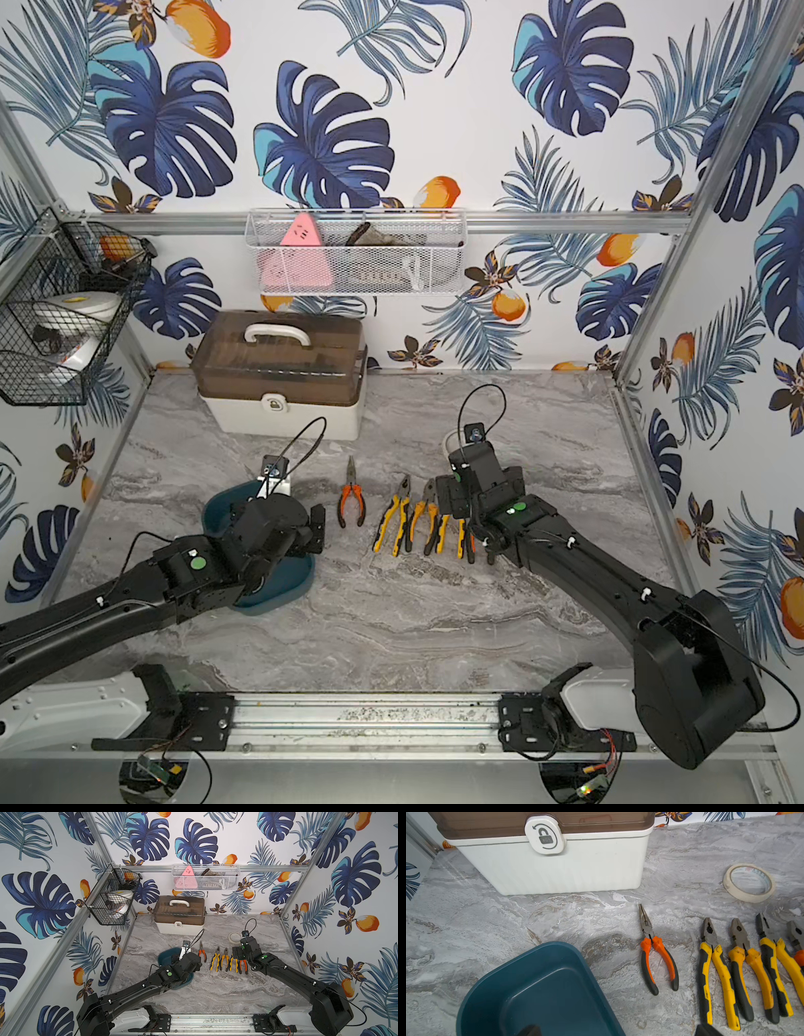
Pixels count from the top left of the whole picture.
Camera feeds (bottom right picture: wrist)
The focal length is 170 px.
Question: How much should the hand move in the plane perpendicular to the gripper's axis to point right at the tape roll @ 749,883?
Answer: right: 29.0 cm, up: 2.0 cm

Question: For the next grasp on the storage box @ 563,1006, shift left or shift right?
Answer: left

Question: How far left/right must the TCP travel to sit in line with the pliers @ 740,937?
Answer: right: 21.4 cm

